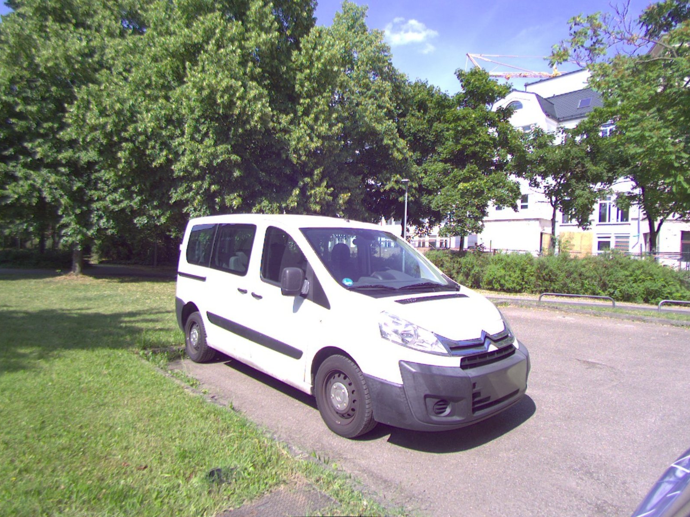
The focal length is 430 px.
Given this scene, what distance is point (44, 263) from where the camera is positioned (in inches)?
872

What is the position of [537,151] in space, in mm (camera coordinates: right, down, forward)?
(7700, -4129, 17184)

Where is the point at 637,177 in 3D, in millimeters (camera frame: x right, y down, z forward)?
(11404, -3048, 16786)

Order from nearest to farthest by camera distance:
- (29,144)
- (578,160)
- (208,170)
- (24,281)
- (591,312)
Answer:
(591,312)
(208,170)
(29,144)
(24,281)
(578,160)

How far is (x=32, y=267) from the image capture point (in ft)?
71.3

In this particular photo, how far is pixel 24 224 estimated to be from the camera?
1619 centimetres

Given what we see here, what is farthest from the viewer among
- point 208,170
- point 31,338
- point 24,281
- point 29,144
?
point 24,281

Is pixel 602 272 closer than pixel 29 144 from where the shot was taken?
No

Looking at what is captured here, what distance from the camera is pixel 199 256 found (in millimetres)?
6052

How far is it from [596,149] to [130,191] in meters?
18.4

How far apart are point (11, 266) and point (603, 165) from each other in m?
27.7

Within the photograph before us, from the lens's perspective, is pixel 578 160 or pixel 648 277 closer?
pixel 648 277

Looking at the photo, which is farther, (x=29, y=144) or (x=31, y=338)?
(x=29, y=144)

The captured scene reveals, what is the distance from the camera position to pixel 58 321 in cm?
694

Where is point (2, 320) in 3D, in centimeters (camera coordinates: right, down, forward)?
(-520, 91, 645)

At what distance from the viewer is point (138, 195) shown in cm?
1362

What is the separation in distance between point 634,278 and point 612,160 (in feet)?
16.3

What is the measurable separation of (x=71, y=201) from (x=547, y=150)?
17.7 m

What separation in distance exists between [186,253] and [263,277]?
2150 millimetres

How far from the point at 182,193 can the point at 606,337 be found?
11043 mm

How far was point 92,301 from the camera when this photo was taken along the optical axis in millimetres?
10435

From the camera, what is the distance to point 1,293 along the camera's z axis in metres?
11.6

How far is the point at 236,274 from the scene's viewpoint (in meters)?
4.97
